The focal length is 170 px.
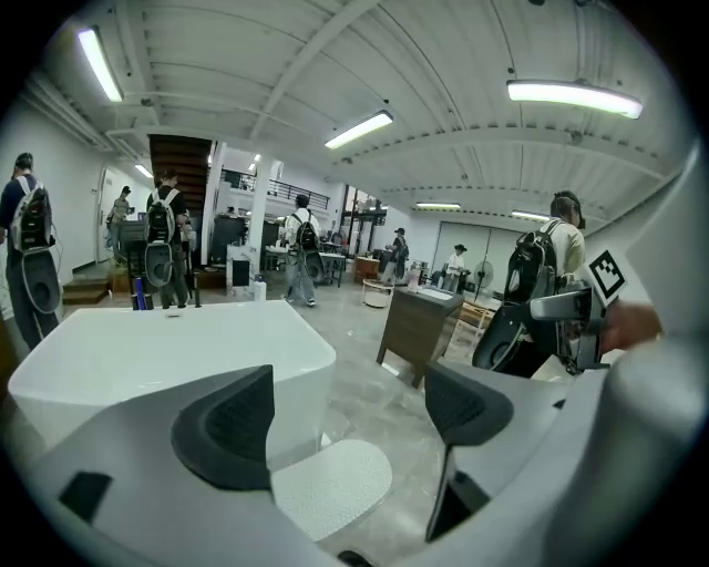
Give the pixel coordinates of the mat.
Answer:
(334, 485)

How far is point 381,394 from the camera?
1.104 metres

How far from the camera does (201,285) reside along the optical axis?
2.264 m

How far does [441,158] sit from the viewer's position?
224.3 centimetres

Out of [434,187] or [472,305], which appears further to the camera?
[434,187]

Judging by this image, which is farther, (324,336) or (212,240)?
(212,240)

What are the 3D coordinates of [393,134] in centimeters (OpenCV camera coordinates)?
(66.5, -225.7, 193.0)

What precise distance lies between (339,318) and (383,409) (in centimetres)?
145.7

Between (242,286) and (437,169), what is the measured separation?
13.421ft

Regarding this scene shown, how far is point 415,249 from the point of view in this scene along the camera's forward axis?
488.6cm

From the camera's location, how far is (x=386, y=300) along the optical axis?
10.174ft

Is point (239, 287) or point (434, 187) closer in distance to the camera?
point (239, 287)

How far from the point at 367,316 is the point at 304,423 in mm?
2016

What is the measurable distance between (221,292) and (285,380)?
2.620 m

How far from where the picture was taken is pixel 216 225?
7.890 feet

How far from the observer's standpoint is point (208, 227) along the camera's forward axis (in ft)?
7.747

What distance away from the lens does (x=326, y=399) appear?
0.691 metres

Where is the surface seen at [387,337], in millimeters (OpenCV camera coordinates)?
(332, 444, 1400)
